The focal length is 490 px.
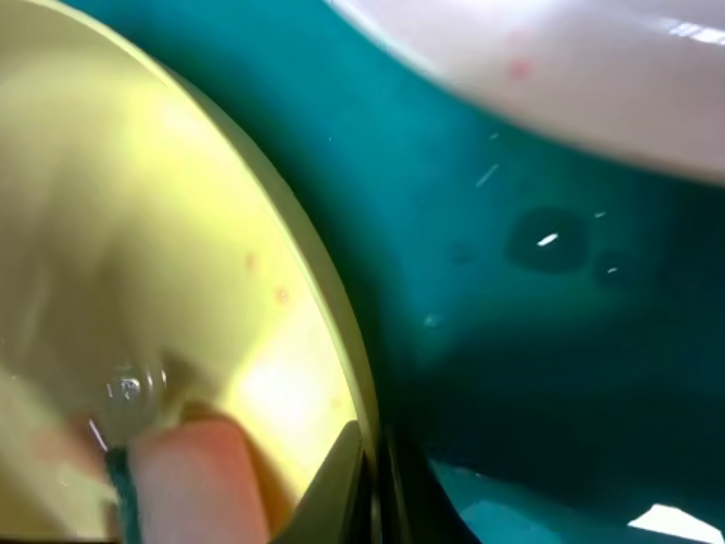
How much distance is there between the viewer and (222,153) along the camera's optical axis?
0.109 metres

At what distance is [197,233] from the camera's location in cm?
12.1

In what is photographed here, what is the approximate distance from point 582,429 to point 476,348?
2.3 cm

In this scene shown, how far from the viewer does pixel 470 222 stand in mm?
86

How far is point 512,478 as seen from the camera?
3.62 inches

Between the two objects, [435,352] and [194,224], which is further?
[194,224]

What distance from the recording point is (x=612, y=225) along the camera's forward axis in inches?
2.97

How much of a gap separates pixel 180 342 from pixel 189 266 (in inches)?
0.87

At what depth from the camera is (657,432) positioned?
3.08 inches

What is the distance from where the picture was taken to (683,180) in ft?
0.229

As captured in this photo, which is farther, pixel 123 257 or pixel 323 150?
pixel 123 257

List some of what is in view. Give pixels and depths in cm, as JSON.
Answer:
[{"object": "lime green plate", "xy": [76, 259], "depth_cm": 14.5}]

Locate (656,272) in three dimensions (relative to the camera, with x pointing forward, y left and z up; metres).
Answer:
(0.074, -0.045, 0.000)

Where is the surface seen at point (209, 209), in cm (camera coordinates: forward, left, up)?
(11.7, 3.6, 1.5)

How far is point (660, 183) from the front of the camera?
2.80 inches

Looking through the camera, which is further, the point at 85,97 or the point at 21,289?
the point at 21,289

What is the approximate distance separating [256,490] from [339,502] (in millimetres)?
73

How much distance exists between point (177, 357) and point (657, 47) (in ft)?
0.410
